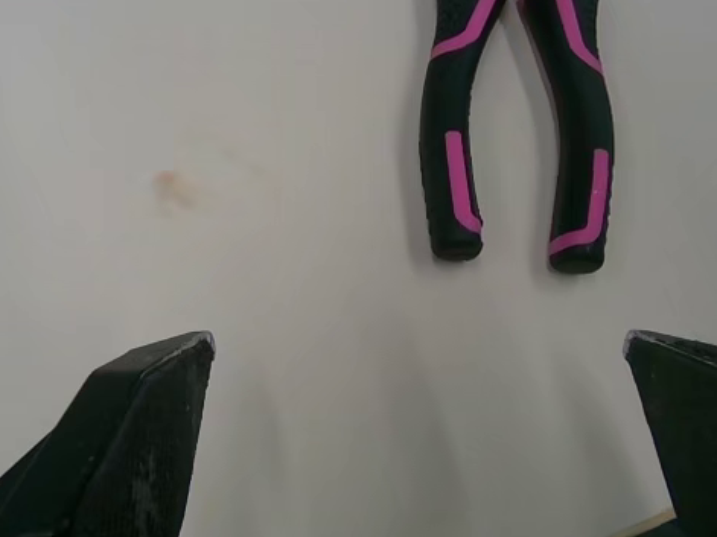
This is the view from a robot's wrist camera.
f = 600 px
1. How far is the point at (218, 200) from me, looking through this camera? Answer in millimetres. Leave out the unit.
170
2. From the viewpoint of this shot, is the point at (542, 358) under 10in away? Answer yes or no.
yes
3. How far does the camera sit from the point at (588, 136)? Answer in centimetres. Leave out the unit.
16.2
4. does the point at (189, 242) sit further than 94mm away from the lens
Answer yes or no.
yes
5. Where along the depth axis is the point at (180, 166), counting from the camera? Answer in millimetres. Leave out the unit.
173
